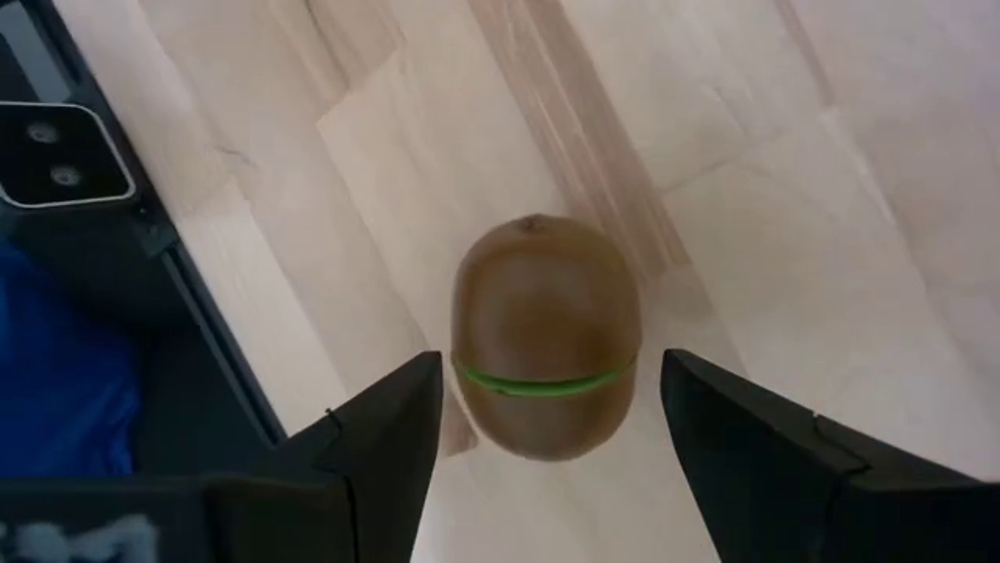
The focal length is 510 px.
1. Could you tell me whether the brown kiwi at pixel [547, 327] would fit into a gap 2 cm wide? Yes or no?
No.
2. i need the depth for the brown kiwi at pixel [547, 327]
Around 12 cm.
